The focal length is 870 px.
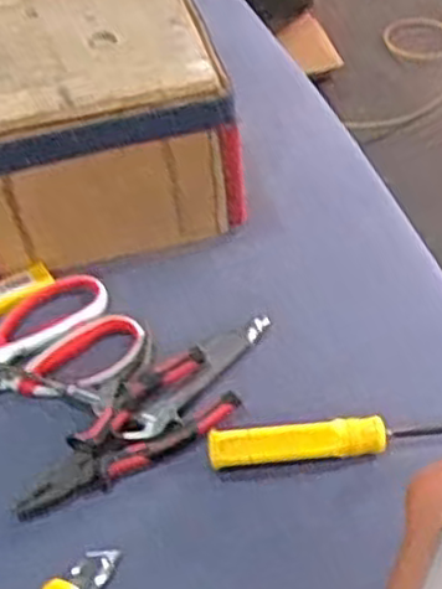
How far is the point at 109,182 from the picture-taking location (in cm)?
67.3

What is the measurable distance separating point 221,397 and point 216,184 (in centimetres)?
18.6

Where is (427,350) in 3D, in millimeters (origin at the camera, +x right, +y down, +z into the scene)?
(153, 41, 631)

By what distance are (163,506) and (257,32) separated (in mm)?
577

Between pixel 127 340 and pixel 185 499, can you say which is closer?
pixel 185 499

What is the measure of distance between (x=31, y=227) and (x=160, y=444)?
8.02 inches

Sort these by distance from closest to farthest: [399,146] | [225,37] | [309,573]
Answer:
[309,573] → [225,37] → [399,146]

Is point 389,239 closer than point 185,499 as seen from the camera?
No

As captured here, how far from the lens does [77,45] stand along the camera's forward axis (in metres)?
0.696

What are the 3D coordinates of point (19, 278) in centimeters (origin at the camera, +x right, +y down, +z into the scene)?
(-15.1, -1.0, 69.9)

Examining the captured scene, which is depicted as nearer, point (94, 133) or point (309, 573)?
point (309, 573)

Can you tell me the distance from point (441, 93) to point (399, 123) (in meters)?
0.154

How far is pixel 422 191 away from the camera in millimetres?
1832

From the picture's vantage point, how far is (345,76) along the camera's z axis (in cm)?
211.8

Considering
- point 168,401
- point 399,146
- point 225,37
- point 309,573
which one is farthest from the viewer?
point 399,146

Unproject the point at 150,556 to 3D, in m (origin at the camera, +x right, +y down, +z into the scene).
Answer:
(-0.043, 0.161, 0.530)

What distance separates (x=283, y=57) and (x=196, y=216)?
279 mm

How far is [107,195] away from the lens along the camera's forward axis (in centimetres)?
68.0

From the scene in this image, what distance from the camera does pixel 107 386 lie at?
2.027 ft

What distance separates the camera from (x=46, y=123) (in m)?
0.625

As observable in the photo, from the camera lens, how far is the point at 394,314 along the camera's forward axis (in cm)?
65.8

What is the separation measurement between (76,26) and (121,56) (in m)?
0.050

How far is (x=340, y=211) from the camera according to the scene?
73.5 cm
